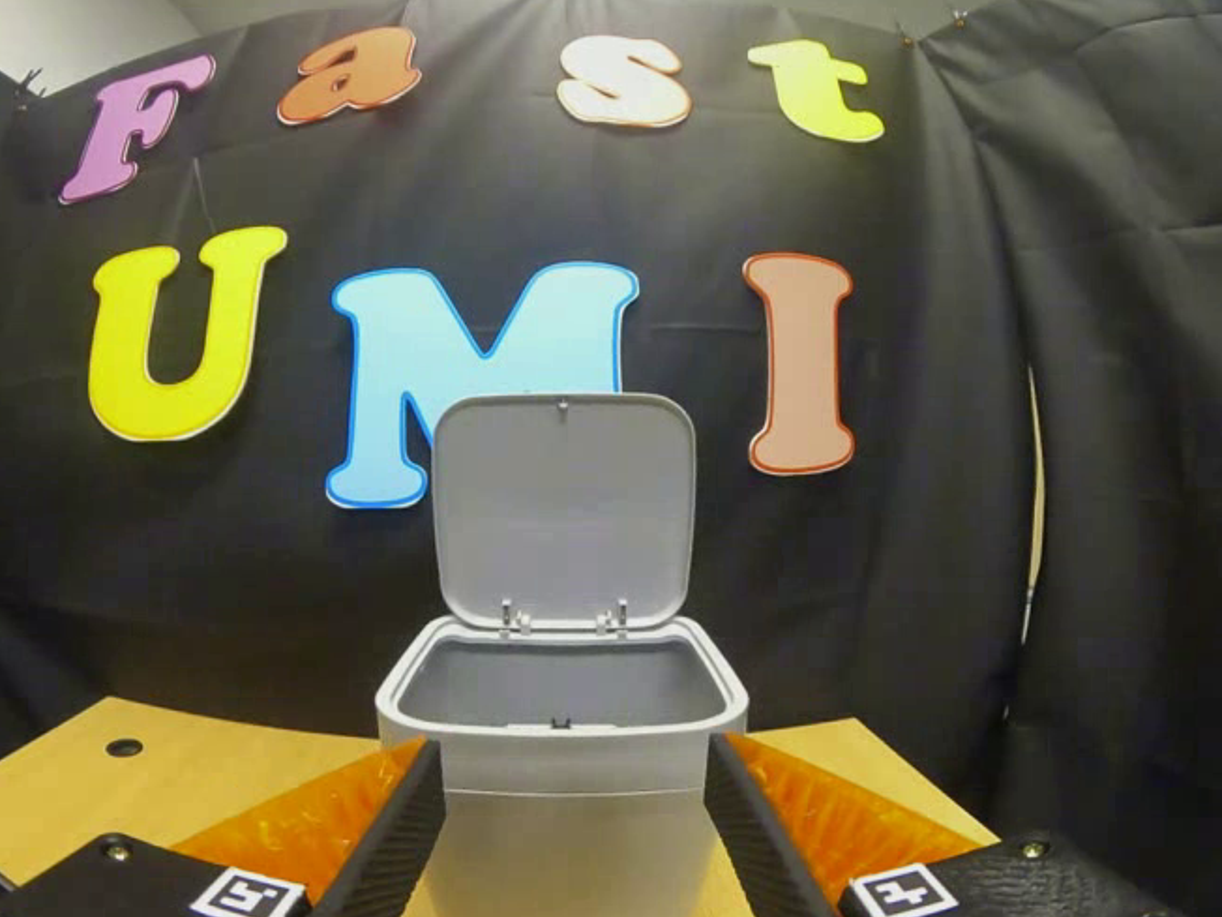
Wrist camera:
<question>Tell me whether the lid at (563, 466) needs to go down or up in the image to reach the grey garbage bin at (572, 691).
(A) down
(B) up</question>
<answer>A</answer>
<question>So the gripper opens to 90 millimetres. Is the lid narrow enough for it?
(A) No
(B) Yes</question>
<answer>A</answer>
